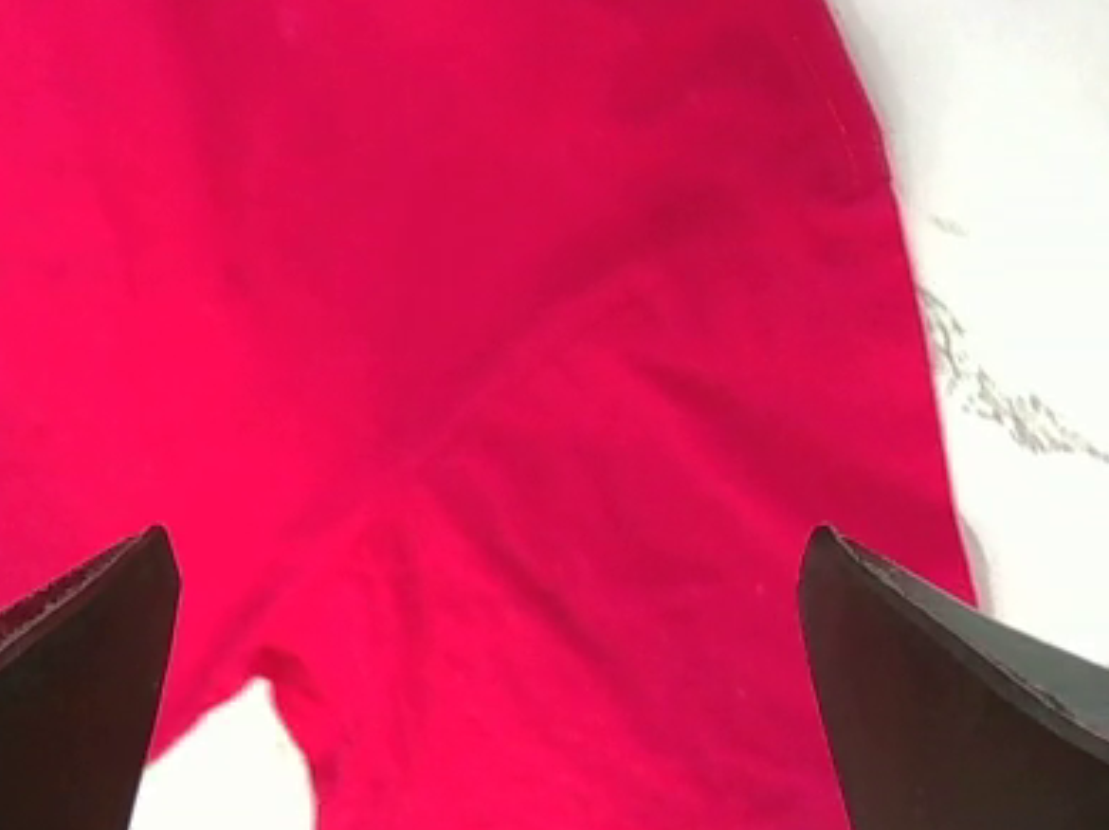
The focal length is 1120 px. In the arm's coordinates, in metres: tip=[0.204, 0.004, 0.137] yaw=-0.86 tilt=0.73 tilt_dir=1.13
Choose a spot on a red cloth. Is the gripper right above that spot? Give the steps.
Red cloth: pixel (311, 149)
Spot straight below the gripper: (664, 393)
Offset right in the picture ≈ -0.087 m
Offset up in the picture ≈ 0.057 m
Picture right, in the arm's axes = (cos(yaw), sin(yaw)) = (cos(-0.86), sin(-0.86)) = (0.652, -0.758)
Picture up, in the arm's axes = (-sin(yaw), cos(yaw)) = (0.758, 0.652)
Move = offset right * picture right + offset up * picture up = -0.087 * (0.652, -0.758) + 0.057 * (0.758, 0.652) = (-0.014, 0.103) m
Target = tip + move = (0.204, 0.004) + (-0.014, 0.103) = (0.190, 0.107) m
Length of the move = sqrt((-0.014)^2 + 0.103^2) = 0.104 m
Lined up (within 0.02 m)? 0.104 >= 0.02, so no
